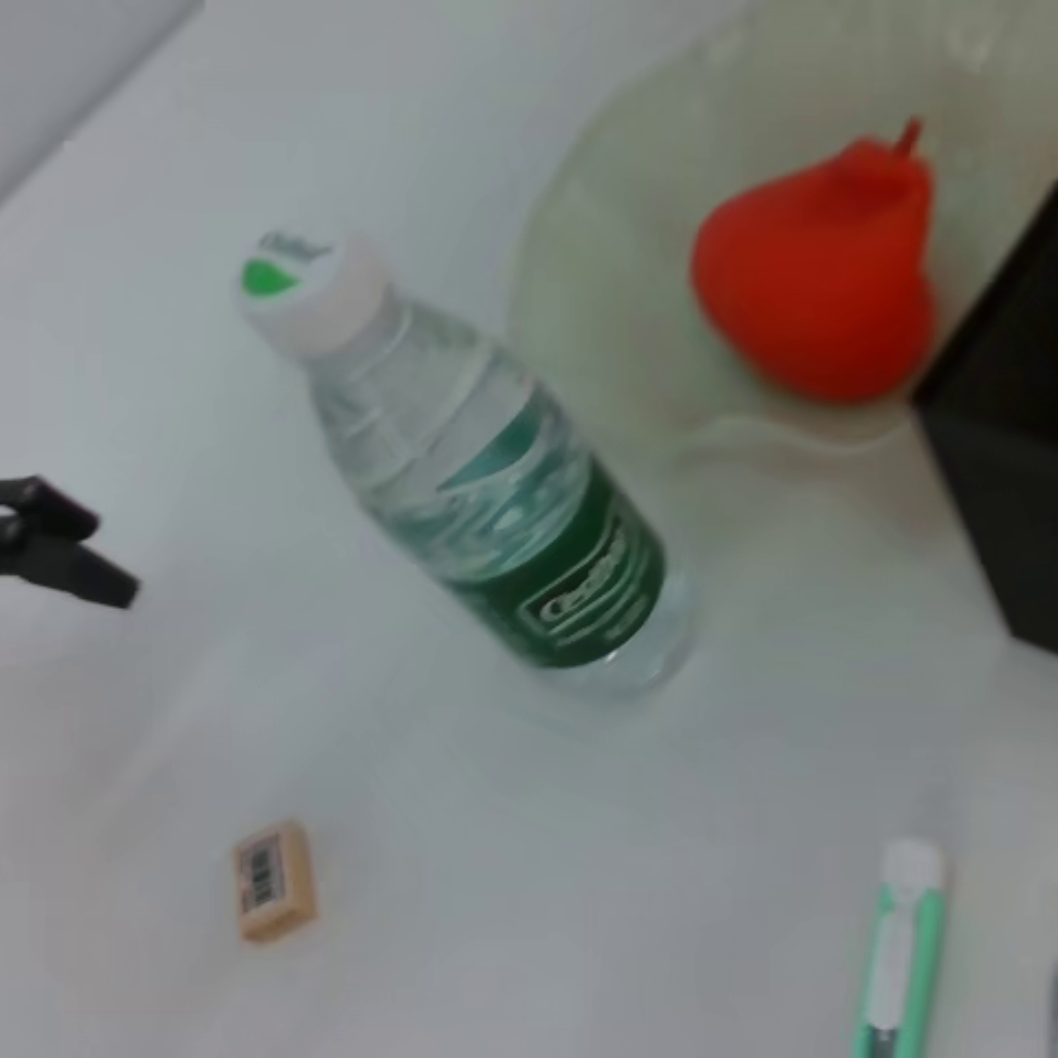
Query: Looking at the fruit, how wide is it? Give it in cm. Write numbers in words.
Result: seven centimetres
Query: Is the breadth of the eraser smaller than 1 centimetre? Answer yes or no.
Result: no
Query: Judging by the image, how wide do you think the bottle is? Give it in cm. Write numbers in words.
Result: six centimetres
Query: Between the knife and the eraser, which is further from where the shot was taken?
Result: the eraser
